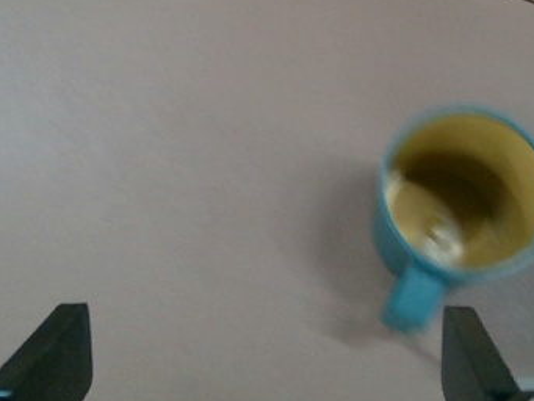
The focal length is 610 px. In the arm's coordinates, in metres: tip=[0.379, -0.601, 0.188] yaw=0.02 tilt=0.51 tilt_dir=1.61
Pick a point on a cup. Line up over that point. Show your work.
Cup: at (467, 187)
Spot straight below the gripper: (292, 362)
Offset right in the picture ≈ 0.106 m
Offset up in the picture ≈ 0.096 m
Picture right, in the arm's axes = (cos(yaw), sin(yaw)) = (cos(0.02), sin(0.02)) = (1.000, 0.020)
Picture up, in the arm's axes = (-sin(yaw), cos(yaw)) = (-0.020, 1.000)
Move = offset right × picture right + offset up × picture up = 0.106 × (1.000, 0.020) + 0.096 × (-0.020, 1.000) = (0.104, 0.098) m
Goal = tip + move = (0.379, -0.601) + (0.104, 0.098) = (0.483, -0.503) m
Length of the move = √(0.104² + 0.098²) = 0.143 m
Already lined up (within 0.02 m)? 0.143 ≥ 0.02, so no
